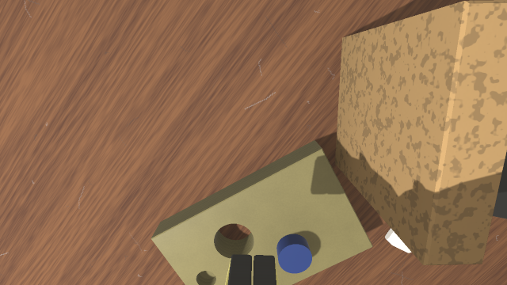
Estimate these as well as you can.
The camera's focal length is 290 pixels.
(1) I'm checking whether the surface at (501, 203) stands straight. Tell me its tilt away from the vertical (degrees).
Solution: Roughly 90°
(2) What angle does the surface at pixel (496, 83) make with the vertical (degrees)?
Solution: Roughly 90°
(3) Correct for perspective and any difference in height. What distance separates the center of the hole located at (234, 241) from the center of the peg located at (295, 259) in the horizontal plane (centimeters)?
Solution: Roughly 3.5 cm
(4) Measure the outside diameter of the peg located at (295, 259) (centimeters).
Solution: Roughly 1.9 cm
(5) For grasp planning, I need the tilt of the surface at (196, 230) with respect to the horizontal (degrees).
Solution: Roughly 0°
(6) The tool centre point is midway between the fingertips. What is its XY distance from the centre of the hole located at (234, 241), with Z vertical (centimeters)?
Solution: Roughly 2.8 cm
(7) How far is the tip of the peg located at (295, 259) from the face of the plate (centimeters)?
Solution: Roughly 1.0 cm
